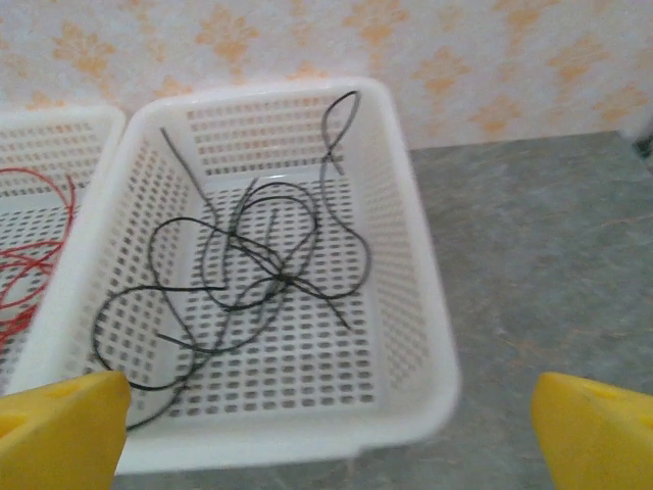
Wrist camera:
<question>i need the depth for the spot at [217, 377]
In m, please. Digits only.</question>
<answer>0.341</answer>
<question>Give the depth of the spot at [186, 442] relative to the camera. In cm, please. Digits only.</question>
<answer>22.1</answer>
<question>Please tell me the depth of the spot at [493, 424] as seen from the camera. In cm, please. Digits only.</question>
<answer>30.7</answer>
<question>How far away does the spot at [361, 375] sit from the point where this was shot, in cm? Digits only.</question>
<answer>33.5</answer>
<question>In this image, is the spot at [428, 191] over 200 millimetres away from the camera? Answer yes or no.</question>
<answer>Yes</answer>
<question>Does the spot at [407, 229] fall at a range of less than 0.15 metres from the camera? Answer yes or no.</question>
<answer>No</answer>
